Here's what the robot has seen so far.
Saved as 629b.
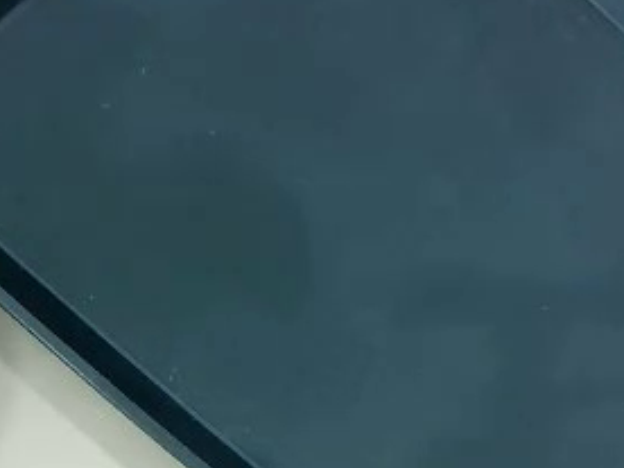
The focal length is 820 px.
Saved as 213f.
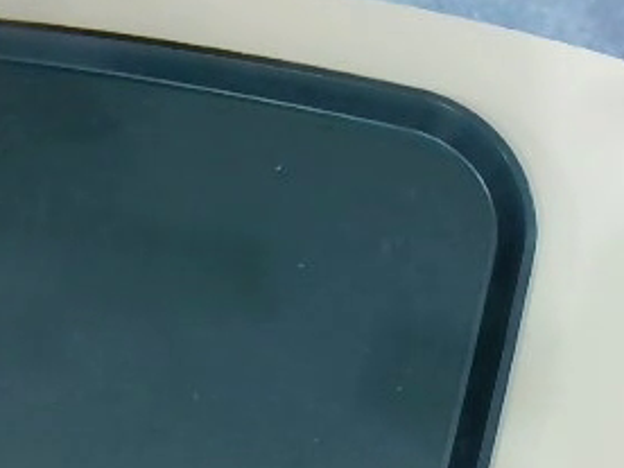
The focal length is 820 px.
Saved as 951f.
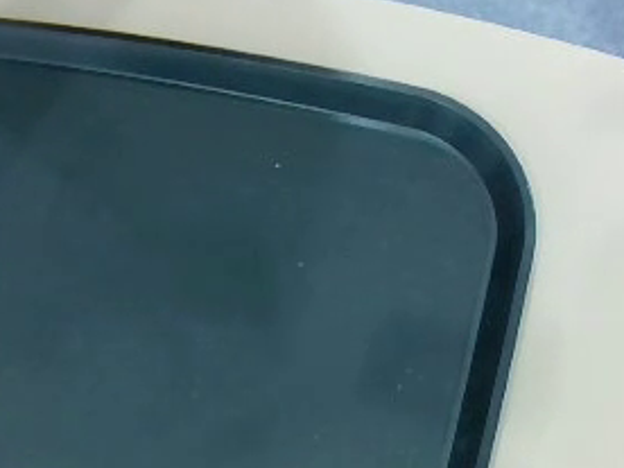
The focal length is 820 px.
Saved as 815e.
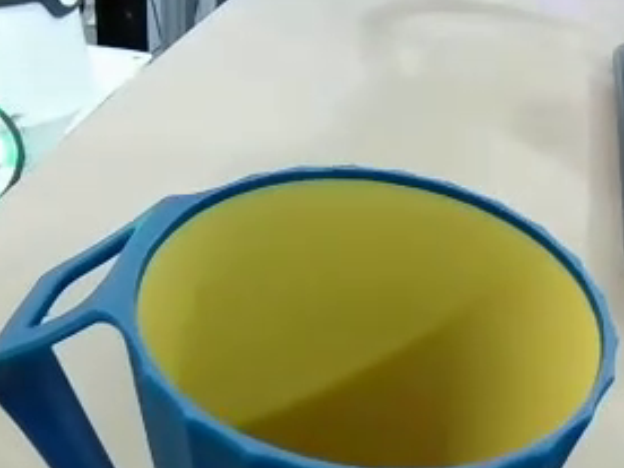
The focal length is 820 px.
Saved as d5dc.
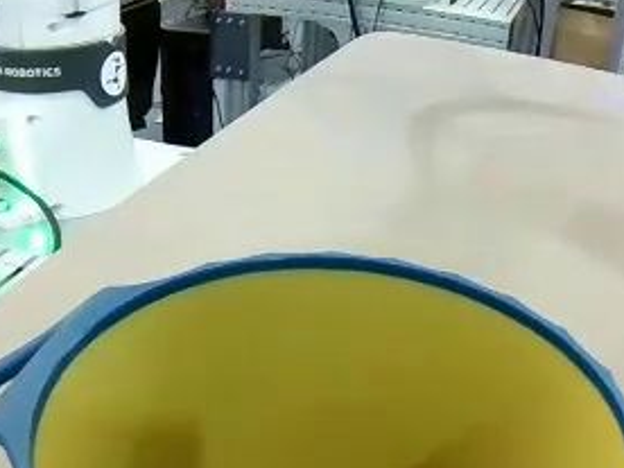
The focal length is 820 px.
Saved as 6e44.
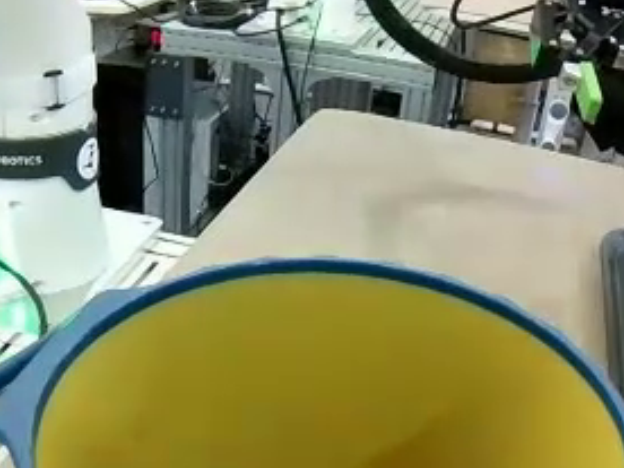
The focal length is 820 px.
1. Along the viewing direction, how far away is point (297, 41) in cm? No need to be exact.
162
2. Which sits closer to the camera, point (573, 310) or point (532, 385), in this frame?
point (532, 385)
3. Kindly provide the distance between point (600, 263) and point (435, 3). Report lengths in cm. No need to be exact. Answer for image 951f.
112
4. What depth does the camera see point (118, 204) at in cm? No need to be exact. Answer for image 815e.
36
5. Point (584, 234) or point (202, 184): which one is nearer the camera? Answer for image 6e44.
point (584, 234)
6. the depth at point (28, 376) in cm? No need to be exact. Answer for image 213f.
33
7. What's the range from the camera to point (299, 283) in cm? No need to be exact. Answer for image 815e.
16
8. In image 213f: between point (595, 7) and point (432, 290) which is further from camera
point (595, 7)
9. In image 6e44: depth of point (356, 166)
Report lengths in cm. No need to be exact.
68
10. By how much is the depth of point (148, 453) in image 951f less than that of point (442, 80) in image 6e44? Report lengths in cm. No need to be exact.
139
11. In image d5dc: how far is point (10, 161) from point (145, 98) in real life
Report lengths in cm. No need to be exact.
170
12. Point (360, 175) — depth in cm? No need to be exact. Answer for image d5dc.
45
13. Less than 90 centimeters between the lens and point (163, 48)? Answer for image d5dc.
no
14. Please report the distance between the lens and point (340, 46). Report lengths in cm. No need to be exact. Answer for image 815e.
52
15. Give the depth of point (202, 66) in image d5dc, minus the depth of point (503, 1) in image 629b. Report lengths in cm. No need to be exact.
191
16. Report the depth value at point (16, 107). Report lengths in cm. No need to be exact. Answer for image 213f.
36
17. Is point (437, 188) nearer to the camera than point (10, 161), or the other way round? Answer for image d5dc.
point (437, 188)
